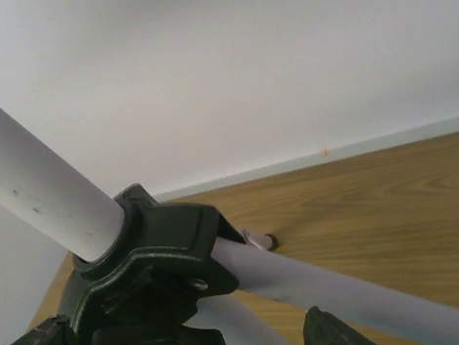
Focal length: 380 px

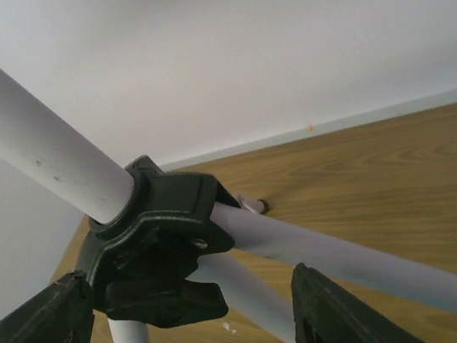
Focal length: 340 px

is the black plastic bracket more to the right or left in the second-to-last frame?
Left.
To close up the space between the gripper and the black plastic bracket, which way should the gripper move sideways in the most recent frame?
Left.
